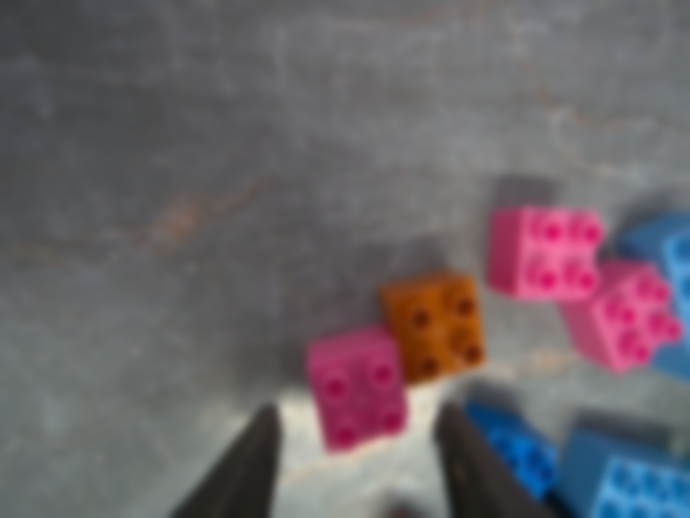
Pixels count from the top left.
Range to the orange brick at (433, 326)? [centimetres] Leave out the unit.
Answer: 10.3
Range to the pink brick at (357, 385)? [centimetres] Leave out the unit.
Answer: 9.7
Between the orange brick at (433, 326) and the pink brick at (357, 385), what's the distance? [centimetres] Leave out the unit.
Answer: 3.2
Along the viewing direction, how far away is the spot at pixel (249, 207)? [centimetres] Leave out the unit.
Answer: 10.9
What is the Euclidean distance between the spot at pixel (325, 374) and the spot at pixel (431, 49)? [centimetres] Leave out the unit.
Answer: 12.0
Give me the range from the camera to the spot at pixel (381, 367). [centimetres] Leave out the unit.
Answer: 9.8
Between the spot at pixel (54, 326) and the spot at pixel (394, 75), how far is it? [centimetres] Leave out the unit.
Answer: 15.0
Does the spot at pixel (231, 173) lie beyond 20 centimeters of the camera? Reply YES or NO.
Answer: NO
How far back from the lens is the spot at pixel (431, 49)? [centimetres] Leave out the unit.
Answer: 11.2
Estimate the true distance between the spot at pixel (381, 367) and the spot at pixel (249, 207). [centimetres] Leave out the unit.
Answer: 7.2
